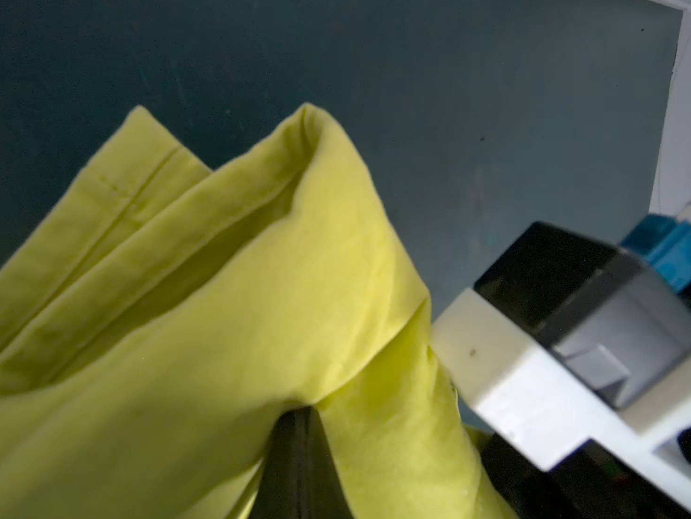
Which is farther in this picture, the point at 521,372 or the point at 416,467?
the point at 416,467

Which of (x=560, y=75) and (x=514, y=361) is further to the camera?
(x=560, y=75)

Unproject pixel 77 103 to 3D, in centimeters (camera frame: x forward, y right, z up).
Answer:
(8.5, -8.3, 4.5)

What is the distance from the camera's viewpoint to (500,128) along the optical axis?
223mm

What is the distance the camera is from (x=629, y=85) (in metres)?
0.337

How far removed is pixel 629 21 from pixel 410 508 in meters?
0.405

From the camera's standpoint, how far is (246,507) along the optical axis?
0.088 m

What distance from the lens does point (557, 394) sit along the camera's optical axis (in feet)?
0.283

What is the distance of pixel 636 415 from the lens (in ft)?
0.296

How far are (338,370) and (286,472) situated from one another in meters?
0.036

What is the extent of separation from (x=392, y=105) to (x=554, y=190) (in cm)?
19.3

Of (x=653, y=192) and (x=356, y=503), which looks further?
(x=653, y=192)

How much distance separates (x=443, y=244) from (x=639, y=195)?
353 mm

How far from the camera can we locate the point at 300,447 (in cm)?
7.7

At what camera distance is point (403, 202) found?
0.589 ft

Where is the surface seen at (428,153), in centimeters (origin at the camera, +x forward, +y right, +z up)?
(18.5, 4.5, 5.6)

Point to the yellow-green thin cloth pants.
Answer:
(194, 341)

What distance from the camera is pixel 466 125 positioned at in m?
0.200
